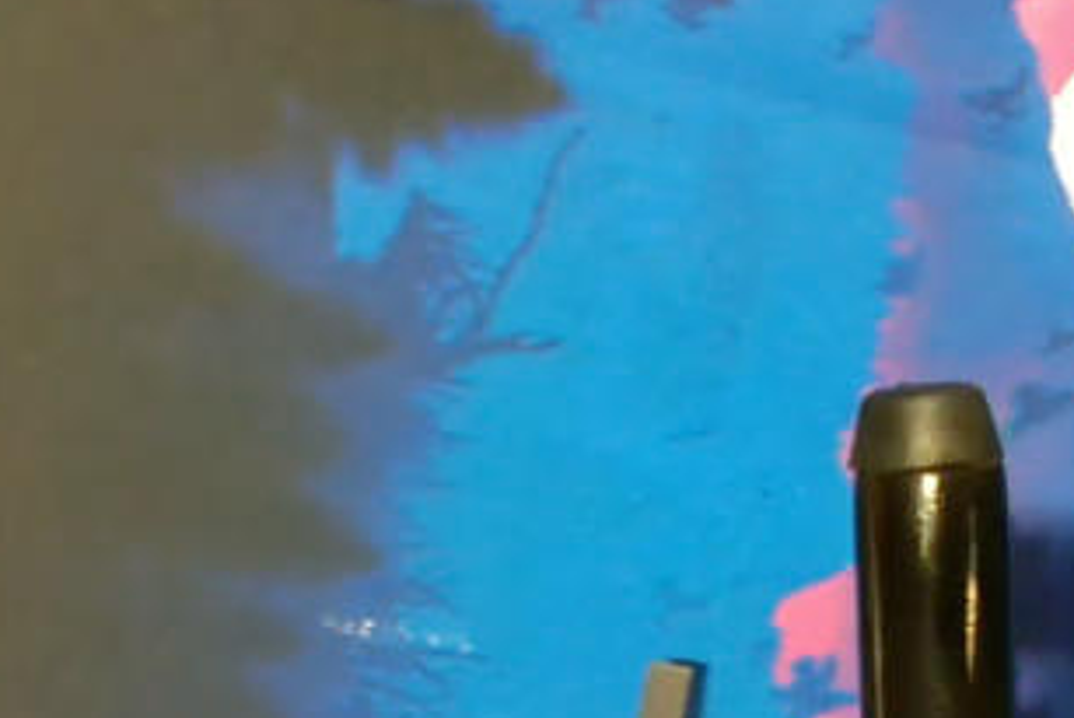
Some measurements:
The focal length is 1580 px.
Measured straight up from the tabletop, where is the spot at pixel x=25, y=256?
~0.0 inches.
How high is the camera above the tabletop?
~13.5 inches.
